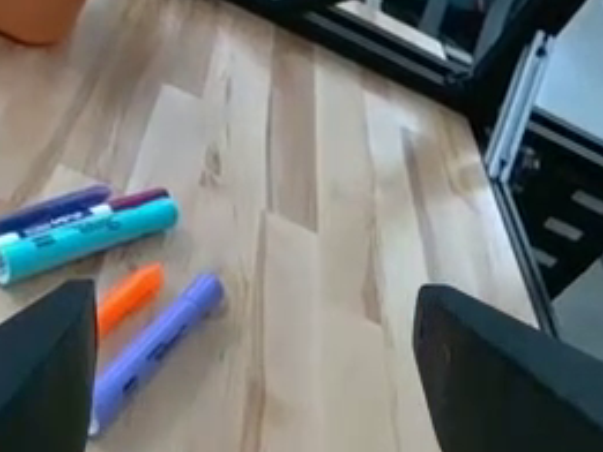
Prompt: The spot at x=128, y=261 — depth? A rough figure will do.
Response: 40 cm

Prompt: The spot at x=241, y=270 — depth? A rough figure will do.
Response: 45 cm

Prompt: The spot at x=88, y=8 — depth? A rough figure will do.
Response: 59 cm

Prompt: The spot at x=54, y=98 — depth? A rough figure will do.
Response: 48 cm

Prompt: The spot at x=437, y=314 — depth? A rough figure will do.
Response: 10 cm

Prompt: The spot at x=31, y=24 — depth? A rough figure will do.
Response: 49 cm

